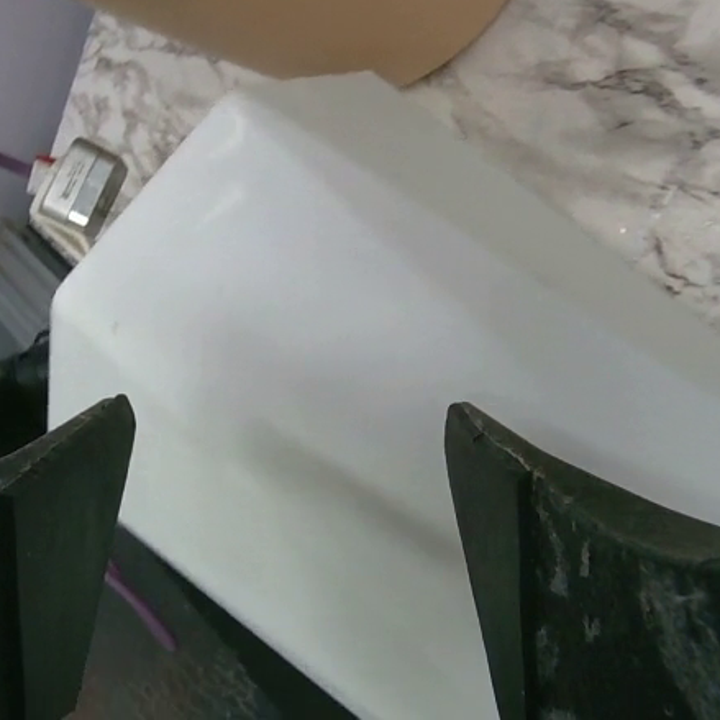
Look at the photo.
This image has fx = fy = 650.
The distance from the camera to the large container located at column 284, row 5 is 0.268 m.
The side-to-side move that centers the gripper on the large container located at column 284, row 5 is 0.004 m to the left.
